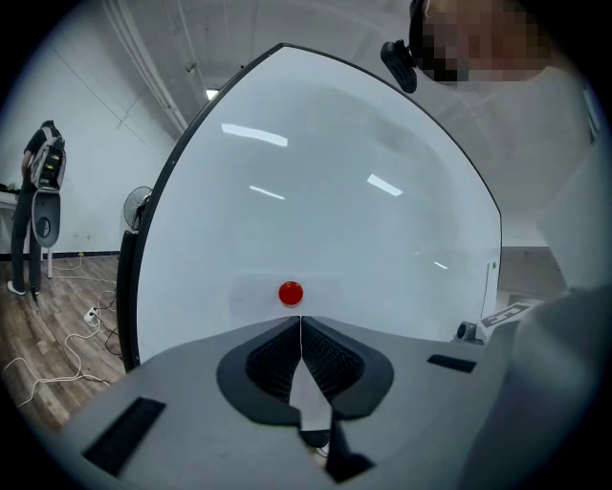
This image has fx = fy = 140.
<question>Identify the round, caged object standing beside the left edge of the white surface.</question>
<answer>It looks like a fan.</answer>
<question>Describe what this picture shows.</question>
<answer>A fisheye view from a gripper shows a glossy white surface with a small red round object on it, in a room with a wood-look floor and people nearby.</answer>
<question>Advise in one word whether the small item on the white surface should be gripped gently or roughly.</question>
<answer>Gently</answer>
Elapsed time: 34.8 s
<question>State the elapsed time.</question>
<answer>The elapsed time is 34.8 s.</answer>
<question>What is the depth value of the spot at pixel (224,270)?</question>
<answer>6.4 inches</answer>
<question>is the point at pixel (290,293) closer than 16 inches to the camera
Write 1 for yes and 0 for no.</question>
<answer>1</answer>
